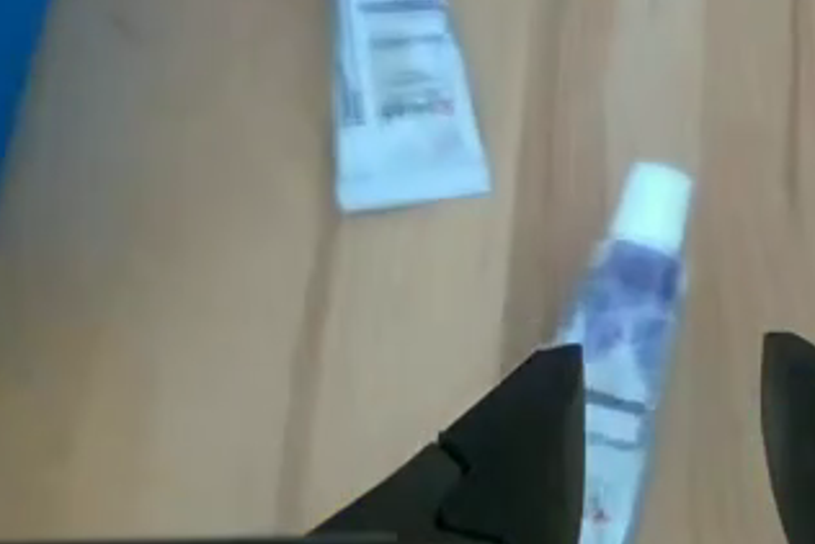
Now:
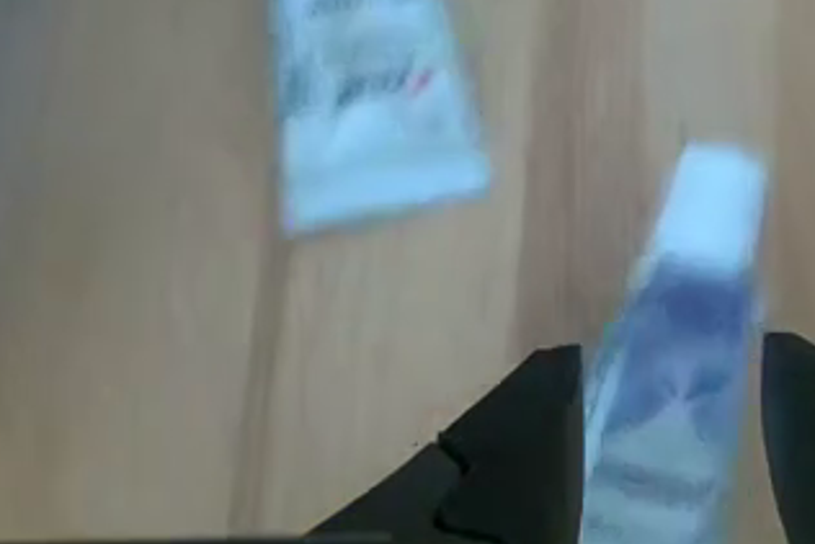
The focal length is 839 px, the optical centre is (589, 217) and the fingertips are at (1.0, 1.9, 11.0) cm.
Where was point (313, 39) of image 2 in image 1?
[368, 72]
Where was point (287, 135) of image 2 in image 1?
[342, 140]
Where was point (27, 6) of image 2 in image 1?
[134, 33]
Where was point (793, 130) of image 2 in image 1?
[714, 155]
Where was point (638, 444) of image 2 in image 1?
[594, 374]
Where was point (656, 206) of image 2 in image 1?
[612, 205]
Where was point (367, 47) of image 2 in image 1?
[407, 81]
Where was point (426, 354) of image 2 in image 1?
[440, 306]
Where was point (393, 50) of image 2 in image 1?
[425, 84]
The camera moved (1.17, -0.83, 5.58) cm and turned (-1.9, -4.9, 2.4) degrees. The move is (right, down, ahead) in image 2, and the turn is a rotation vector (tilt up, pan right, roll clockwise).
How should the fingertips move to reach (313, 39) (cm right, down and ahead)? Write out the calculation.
Same point in image 1: (368, 72)
Lens distortion: small
Corrected for the turn = (368, 72) rotated by (1.9, 4.9, -2.4) degrees = (436, 54)
Disparity in x = 436 - 313 = 123 px
Pixels from centre = 436 - 589 = -153 px
Depth = (focal length * move right - pixels from centre * move ahead) / disparity = (839 * 1.17 - (-153) * 5.58) / 123 = (981.63 - (-853.74)) / 123 = 1835.37 / 123 = 14.9 cm
Right of the camera = (x - centre x) * depth / focal length = (313 - 589) * 14.9 / 839 = -4.9 cm
Down from the camera = (y - centre y) * depth / focal length = (39 - 217) * 14.9 / 839 = -3.2 cm
Offset = (right, down, depth) - fingertips = (-4.9, -3.2, 14.9) - (1.0, 1.9, 11.0) = (-5.9, -5.1, 3.9) cm
Between the fingers? no
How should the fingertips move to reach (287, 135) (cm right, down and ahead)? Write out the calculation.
Same point in image 1: (342, 140)
Lens distortion: small
Corrected for the turn = (342, 140) rotated by (1.9, 4.9, -2.4) degrees = (414, 123)
Disparity in x = 414 - 287 = 127 px
Pixels from centre = 414 - 589 = -175 px
Depth = (focal length * move right - pixels from centre * move ahead) / disparity = (839 * 1.17 - (-175) * 5.58) / 127 = (981.63 - (-976.5)) / 127 = 1958.13 / 127 = 15.4 cm
Right of the camera = (x - centre x) * depth / focal length = (287 - 589) * 15.4 / 839 = -5.5 cm
Down from the camera = (y - centre y) * depth / focal length = (135 - 217) * 15.4 / 839 = -1.5 cm
Offset = (right, down, depth) - fingertips = (-5.5, -1.5, 15.4) - (1.0, 1.9, 11.0) = (-6.5, -3.4, 4.4) cm
Between the fingers? no
